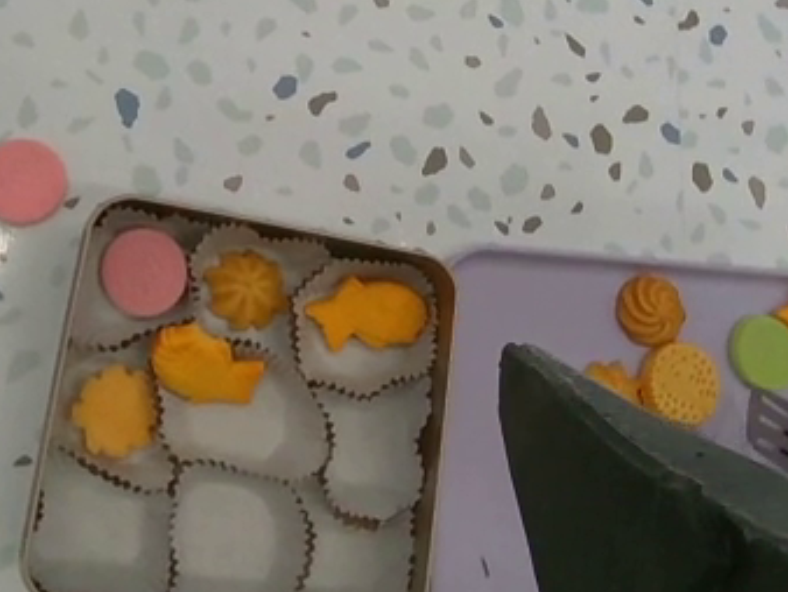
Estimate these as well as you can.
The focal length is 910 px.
<question>From the viewpoint of the camera, is the orange flower cookie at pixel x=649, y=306 to the right or left of the pink disc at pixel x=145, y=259?</question>
<answer>right</answer>
<question>Is the pink disc too wide for gripper fingers that max out at 0.06 m? Reply YES or NO.</question>
<answer>NO</answer>
<question>Does the orange flower cookie have a width above 0.02 m? Reply YES or NO.</question>
<answer>YES</answer>
